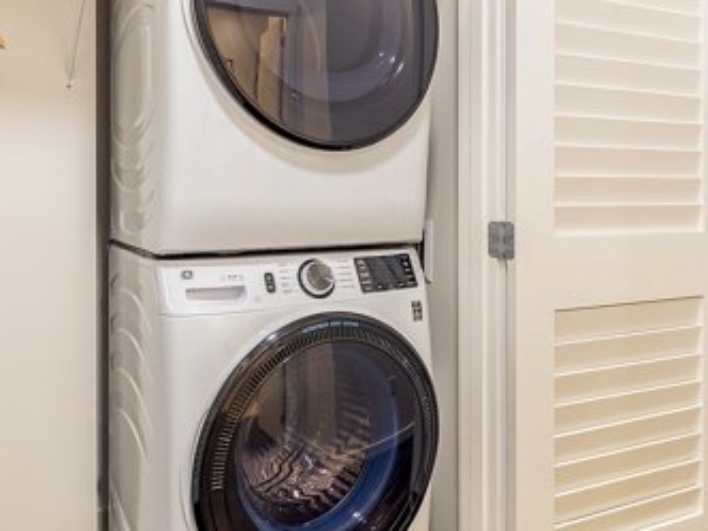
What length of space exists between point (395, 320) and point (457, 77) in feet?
2.31

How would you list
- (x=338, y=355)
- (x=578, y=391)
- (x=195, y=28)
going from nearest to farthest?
(x=195, y=28)
(x=338, y=355)
(x=578, y=391)

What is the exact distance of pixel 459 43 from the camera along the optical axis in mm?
1615

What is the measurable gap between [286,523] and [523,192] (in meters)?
0.94

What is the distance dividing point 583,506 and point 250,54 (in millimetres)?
1397

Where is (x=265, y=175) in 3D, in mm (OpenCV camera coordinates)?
(-191, -195, 1274)

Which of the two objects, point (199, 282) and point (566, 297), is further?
point (566, 297)

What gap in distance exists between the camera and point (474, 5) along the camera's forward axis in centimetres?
154

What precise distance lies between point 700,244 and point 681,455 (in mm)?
595

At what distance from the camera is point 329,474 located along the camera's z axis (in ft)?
4.77

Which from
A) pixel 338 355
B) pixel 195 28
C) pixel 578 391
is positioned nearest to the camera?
pixel 195 28

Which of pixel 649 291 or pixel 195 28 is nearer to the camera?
pixel 195 28

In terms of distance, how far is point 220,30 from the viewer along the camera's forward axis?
1168mm

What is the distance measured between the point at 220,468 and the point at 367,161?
735 millimetres

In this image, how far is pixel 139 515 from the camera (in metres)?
1.41

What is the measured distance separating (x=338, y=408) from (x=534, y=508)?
1.86 feet

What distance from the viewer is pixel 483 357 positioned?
1.61 meters

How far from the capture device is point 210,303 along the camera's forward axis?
124 centimetres

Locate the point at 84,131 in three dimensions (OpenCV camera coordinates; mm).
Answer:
(-721, -360, 1555)

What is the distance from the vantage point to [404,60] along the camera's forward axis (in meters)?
1.40

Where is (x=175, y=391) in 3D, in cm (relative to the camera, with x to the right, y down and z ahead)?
(-35, 24, 120)

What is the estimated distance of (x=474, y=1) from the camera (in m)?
1.54
